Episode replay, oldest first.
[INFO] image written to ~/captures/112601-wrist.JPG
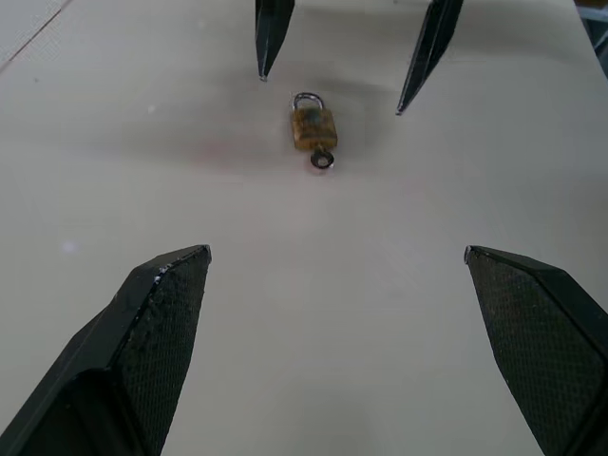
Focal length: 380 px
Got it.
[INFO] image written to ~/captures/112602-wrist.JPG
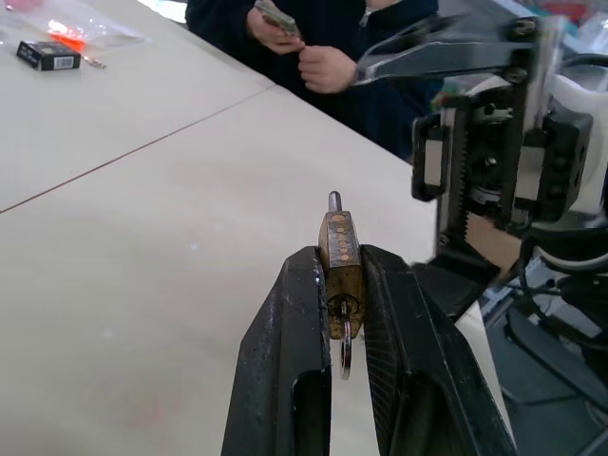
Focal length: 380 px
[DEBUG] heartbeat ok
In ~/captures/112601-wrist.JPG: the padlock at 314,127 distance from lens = 19.6 cm
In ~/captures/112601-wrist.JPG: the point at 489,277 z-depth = 9.1 cm
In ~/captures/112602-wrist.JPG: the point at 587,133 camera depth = 12.3 cm
